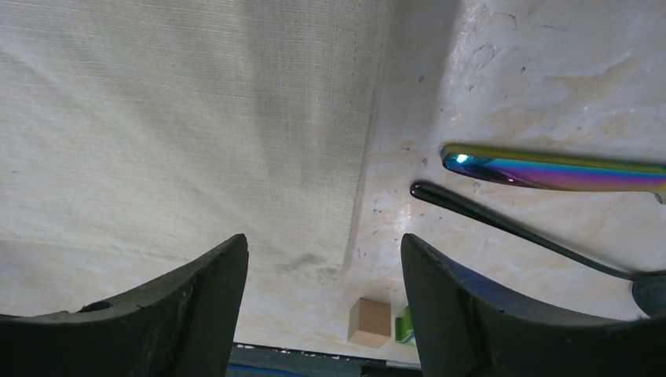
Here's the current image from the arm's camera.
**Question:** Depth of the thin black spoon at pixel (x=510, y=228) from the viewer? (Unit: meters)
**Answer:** 0.177 meters.

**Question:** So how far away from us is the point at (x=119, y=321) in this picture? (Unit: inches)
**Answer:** 2.2 inches.

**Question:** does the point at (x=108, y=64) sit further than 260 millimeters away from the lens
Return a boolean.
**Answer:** False

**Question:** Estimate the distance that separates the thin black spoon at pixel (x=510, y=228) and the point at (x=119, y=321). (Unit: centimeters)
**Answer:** 17.6 centimeters.

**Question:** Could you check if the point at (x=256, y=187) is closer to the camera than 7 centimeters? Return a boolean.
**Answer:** False

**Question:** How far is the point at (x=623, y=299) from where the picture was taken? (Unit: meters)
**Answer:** 0.220 meters.

